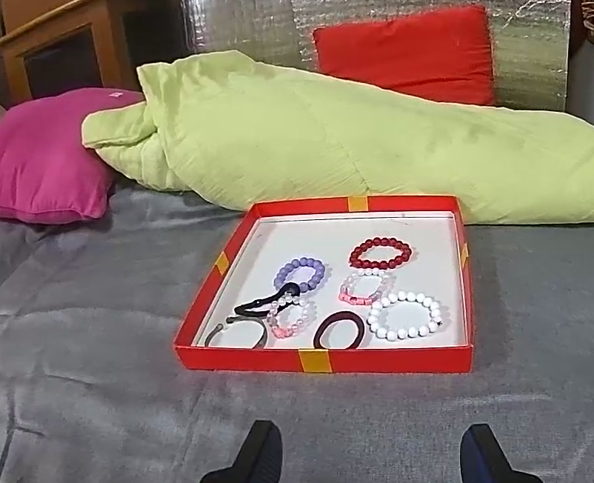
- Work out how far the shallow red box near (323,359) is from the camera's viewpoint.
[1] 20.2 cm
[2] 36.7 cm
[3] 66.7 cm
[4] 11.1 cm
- 2
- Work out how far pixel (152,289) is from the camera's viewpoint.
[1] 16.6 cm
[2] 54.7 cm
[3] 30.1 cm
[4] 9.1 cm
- 2
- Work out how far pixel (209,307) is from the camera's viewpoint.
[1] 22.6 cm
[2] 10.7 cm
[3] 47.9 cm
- 3
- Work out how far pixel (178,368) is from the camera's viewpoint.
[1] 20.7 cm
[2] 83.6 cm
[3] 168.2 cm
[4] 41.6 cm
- 4
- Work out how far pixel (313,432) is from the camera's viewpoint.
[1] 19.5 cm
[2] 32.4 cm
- 2
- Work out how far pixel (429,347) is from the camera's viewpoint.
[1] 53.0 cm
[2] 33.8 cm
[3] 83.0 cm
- 2
